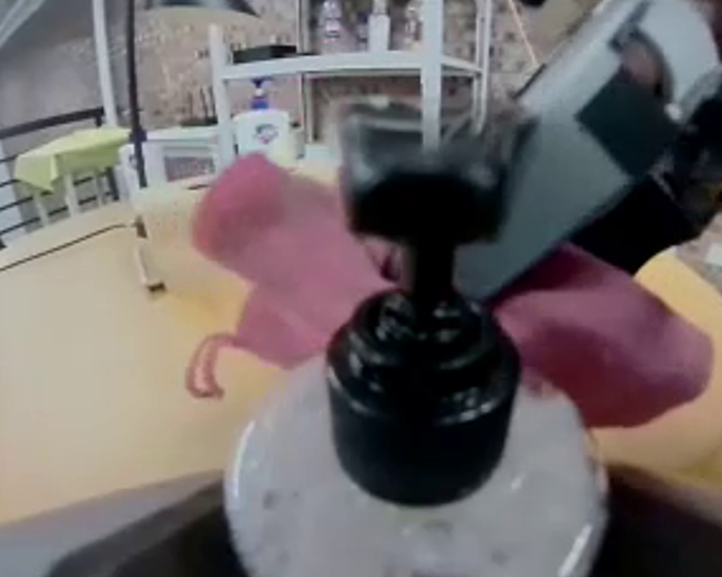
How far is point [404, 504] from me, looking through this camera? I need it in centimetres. It's 7.7 cm away.
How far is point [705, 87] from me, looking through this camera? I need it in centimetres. It's 6.4 cm away.
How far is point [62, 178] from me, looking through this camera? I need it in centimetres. It's 185.7 cm away.
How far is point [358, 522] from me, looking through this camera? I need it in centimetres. It's 7.7 cm away.
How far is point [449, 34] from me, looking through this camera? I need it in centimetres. It's 141.7 cm away.
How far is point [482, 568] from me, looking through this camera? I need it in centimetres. It's 6.9 cm away.
